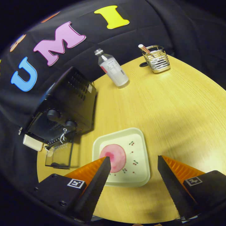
Question: distance the wooden table at 186,110 and the white label at 113,68
A. 22 in B. 11 in C. 43 in D. 6 in
Answer: B

Question: What's the camera depth reading for the wooden table at 186,110?
A. 4 in B. 7 in
Answer: B

Question: between the white label at 113,68 and the pale square plate at 137,147 which is further from camera
A. the white label B. the pale square plate
Answer: A

Question: How far is the pale square plate at 137,147 to point 135,178?
A. 2 in B. 1 in C. 3 in
Answer: C

Question: I need to know which of point 180,176 and the black toaster oven at 67,103 is farther from the camera.
A. the black toaster oven at 67,103 B. point 180,176
Answer: A

Question: What's the depth of point 135,178 in this frame?
A. 4 in B. 12 in C. 7 in
Answer: C

